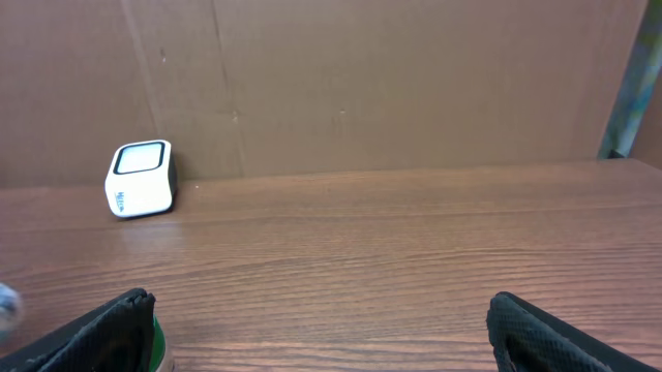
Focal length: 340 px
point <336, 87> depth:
23 inches
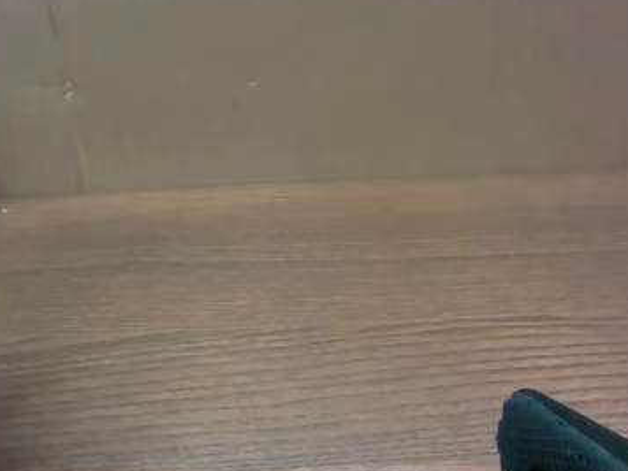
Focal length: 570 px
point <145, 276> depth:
18 inches
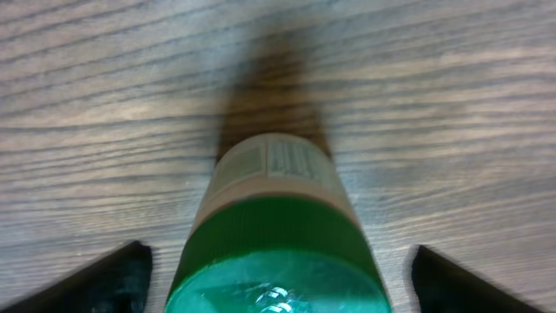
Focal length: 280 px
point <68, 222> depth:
6 inches
